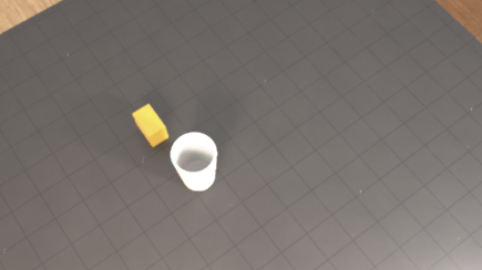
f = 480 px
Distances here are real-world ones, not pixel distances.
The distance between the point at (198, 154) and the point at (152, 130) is 81 millimeters.
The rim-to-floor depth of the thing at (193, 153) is 80 millimeters.
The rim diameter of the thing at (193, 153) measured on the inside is 58 millimeters.
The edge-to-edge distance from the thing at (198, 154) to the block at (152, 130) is 55 millimeters.
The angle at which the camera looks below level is 65°.
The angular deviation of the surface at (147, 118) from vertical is 90°.
